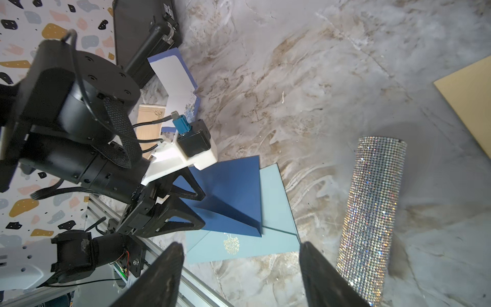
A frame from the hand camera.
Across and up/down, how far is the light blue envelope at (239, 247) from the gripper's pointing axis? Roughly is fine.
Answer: Left 1 cm and down 16 cm.
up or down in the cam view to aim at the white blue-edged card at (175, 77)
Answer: Up.
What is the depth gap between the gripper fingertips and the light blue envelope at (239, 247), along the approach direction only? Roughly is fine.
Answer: 12 cm.
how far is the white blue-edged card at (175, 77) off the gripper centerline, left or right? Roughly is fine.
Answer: Left 14 cm.
